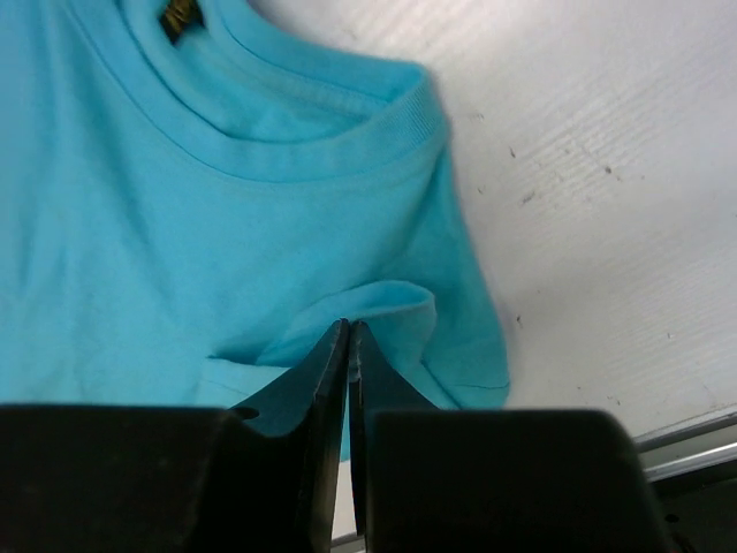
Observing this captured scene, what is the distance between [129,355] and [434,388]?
0.176 m

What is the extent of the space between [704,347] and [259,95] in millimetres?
209

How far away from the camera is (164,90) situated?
0.184 m

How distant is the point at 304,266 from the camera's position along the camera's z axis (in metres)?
0.206

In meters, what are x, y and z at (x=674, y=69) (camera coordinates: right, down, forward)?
(0.099, -0.069, 0.144)

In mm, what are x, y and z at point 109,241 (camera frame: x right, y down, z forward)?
(-130, -21, 224)

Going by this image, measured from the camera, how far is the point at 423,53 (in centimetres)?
15.9

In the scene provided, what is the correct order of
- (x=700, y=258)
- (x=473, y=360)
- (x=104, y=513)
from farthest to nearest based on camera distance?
(x=473, y=360) → (x=700, y=258) → (x=104, y=513)

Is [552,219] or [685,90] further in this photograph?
[552,219]

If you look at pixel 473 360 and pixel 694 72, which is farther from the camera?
pixel 473 360

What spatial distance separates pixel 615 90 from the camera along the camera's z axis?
0.494 feet

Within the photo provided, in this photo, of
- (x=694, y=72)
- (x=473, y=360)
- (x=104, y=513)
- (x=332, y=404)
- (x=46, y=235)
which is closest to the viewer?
(x=104, y=513)

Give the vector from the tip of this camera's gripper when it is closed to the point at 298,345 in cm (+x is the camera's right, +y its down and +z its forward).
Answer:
(-2.8, 1.3, 6.9)

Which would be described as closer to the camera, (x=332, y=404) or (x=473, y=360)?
(x=332, y=404)

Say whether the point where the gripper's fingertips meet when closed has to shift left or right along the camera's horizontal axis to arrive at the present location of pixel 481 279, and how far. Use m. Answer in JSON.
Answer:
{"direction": "right", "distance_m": 0.054}

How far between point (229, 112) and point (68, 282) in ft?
0.474

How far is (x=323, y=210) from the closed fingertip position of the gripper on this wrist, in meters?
0.065

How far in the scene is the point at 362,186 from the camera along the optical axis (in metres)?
0.182

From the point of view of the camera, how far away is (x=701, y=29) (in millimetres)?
138

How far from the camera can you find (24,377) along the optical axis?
296 mm

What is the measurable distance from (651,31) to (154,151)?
0.638 ft

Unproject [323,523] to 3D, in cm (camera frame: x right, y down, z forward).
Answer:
(-0.7, 3.8, 7.2)

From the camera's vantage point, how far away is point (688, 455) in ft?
0.699

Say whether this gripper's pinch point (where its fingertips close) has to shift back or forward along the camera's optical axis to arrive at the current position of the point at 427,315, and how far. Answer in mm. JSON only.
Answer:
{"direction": "forward", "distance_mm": 39}

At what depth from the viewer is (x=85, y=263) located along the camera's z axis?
0.774ft

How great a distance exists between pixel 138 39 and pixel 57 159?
0.077 metres

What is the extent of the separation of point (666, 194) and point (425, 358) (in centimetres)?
11.6
